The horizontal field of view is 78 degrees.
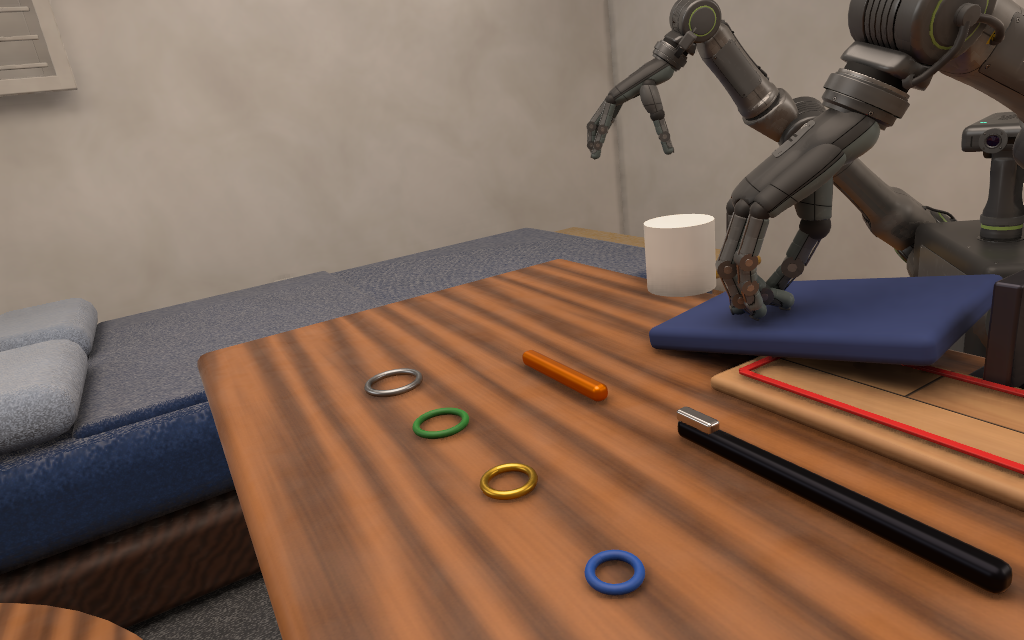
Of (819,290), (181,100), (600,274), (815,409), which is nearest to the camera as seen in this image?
(815,409)

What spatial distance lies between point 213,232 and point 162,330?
80.5 cm

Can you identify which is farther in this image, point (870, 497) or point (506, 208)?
point (506, 208)

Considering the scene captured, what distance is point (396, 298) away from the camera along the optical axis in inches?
84.54

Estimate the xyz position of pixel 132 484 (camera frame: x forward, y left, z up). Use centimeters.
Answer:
(138.6, 82.8, -35.9)

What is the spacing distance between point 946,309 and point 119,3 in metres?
2.898

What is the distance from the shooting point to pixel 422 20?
9.816 ft

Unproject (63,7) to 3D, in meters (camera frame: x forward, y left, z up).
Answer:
(2.329, 1.644, 1.146)

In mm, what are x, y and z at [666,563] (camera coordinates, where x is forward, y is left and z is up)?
(363, -88, -139)

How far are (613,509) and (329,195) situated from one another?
278.2 cm

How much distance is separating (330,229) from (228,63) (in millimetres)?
796

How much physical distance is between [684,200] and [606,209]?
20.98 inches

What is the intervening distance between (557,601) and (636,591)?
1.70 inches

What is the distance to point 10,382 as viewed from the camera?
138.8cm

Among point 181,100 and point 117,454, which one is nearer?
point 117,454

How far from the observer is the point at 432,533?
0.417 metres

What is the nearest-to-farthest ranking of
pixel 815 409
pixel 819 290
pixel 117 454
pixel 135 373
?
pixel 815 409 → pixel 819 290 → pixel 117 454 → pixel 135 373

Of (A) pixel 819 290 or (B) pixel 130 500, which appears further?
(B) pixel 130 500

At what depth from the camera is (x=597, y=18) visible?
11.362 ft

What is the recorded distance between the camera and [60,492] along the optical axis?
4.332 feet

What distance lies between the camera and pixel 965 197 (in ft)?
7.267

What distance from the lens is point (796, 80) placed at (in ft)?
8.673

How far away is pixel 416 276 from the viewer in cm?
241.4
